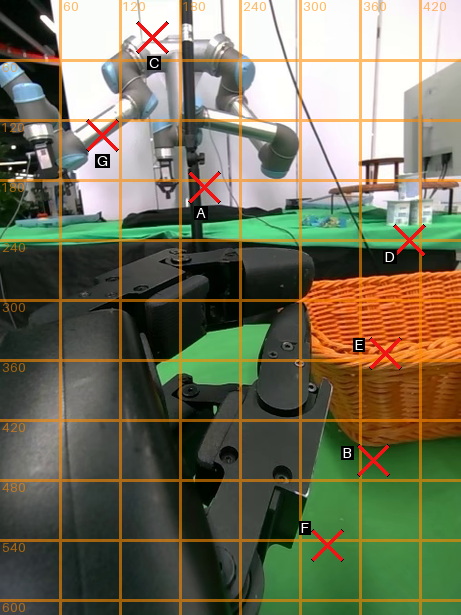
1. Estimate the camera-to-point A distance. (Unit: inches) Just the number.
80.6
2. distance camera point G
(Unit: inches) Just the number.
60.8
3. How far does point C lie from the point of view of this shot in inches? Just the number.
73.3
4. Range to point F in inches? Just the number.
7.8
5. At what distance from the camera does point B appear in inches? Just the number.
10.1
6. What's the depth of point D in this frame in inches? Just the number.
34.8
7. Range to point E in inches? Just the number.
8.6
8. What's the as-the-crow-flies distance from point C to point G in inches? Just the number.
28.3
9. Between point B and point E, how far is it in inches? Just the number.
3.4
